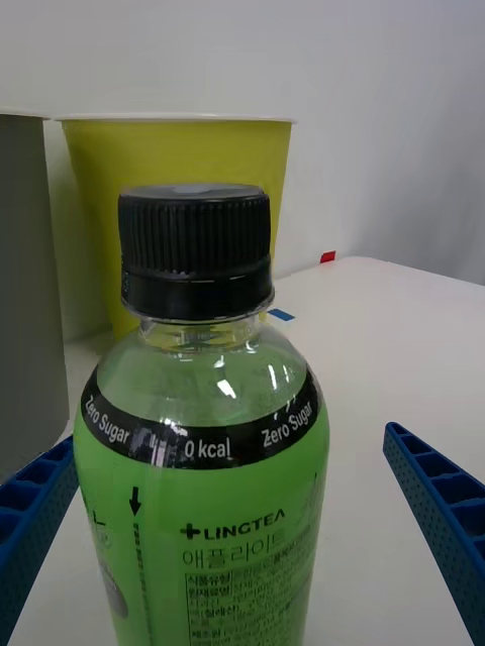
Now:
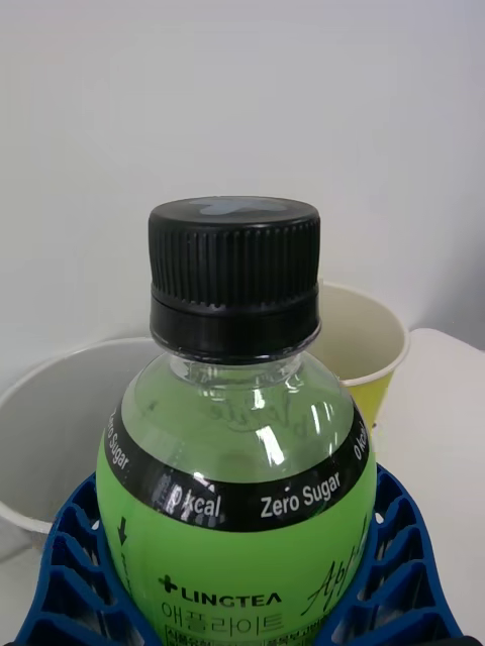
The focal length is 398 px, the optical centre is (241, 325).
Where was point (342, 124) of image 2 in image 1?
out of view
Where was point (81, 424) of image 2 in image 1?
out of view
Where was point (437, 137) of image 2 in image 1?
[334, 7]
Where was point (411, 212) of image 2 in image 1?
[316, 93]
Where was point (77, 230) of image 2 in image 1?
out of view
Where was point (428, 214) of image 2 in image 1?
[336, 103]
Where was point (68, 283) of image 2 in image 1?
out of view
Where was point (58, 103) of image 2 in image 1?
out of view
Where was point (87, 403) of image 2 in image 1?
out of view
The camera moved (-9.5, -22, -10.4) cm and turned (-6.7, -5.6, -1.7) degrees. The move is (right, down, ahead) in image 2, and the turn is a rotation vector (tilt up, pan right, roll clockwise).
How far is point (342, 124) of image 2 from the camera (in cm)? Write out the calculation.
Same point in image 1: out of view, so can't triangulate
Estimated depth ≈ 47.6 cm
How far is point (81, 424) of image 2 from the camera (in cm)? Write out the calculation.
Same point in image 1: out of view, so can't triangulate
Estimated depth ≈ 41.0 cm
